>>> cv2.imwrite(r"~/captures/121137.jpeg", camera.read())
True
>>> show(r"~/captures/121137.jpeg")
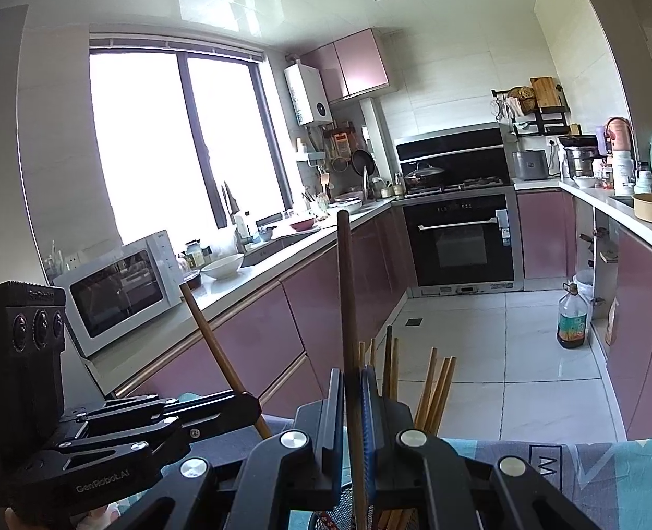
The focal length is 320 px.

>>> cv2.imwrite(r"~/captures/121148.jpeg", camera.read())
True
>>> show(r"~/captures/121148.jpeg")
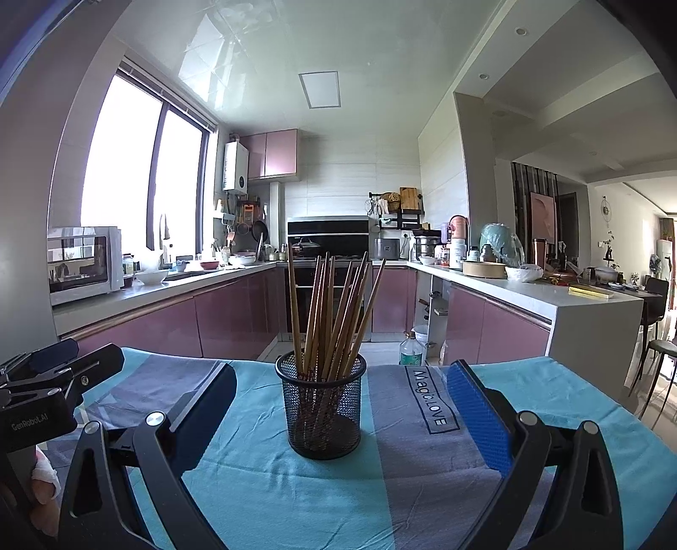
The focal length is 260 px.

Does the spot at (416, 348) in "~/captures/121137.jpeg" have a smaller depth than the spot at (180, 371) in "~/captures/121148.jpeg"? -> no
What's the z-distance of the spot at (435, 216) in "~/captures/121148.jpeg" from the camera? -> 2.29m
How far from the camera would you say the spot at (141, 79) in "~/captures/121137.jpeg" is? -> 1.34m
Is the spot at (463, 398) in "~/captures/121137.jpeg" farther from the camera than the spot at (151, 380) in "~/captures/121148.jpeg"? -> yes
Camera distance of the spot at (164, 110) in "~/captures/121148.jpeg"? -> 1.28m
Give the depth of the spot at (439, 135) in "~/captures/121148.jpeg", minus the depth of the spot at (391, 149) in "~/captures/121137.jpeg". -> -0.71m
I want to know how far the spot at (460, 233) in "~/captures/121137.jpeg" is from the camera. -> 2.11m
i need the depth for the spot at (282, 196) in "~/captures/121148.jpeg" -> 2.77m
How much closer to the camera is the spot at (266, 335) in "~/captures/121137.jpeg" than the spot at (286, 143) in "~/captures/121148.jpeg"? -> 1.37m
